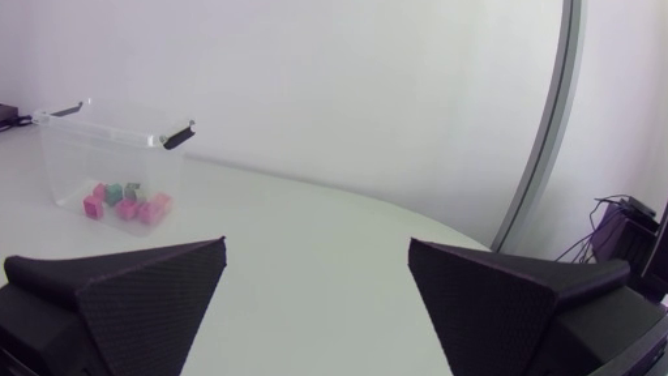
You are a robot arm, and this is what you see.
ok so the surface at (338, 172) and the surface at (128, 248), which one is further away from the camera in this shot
Checking the surface at (338, 172) against the surface at (128, 248), the farther from the camera turns out to be the surface at (338, 172).
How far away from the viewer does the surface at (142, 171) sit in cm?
From the lens, the surface at (142, 171) is about 36 centimetres away.
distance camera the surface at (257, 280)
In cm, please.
In camera coordinates, the surface at (257, 280) has a depth of 41 centimetres.
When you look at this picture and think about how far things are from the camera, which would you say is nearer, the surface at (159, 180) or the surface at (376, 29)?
Between the surface at (159, 180) and the surface at (376, 29), the one that comes first in depth is the surface at (159, 180).
